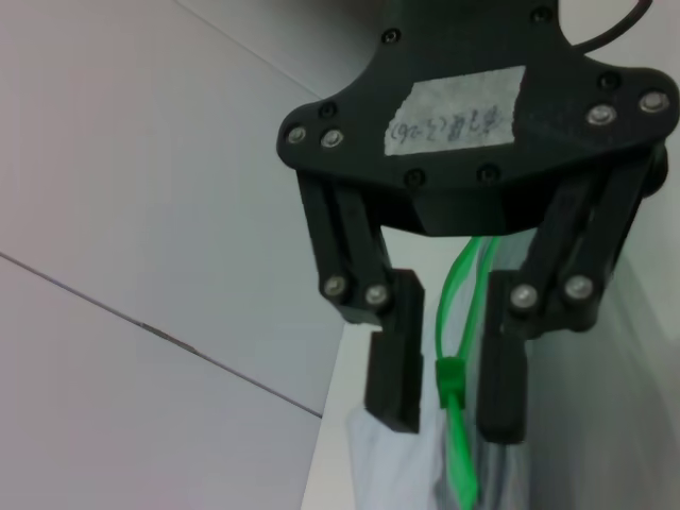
In terms of depth, which comes first from the camera: the spot at pixel <621, 383> or the spot at pixel <250, 139>?
Answer: The spot at pixel <621, 383>.
In terms of depth, which comes first from the camera: the spot at pixel <125, 428> or the spot at pixel <307, 283>?
Answer: The spot at pixel <125, 428>.
In terms of depth, which comes first from the camera: the spot at pixel <213, 323> or the spot at pixel <58, 332>?
Answer: The spot at pixel <58, 332>.
I want to know how far the spot at pixel <125, 428> is from the spot at pixel <58, 332>. (in millimeters)
Answer: 81 mm.
Let me know the depth of the spot at pixel <332, 83>. (in millimeters)
Answer: 801 mm.
I'm wondering how far the spot at pixel <621, 383> is from the spot at pixel <250, 139>. (in millimeters)
Answer: 486 mm.
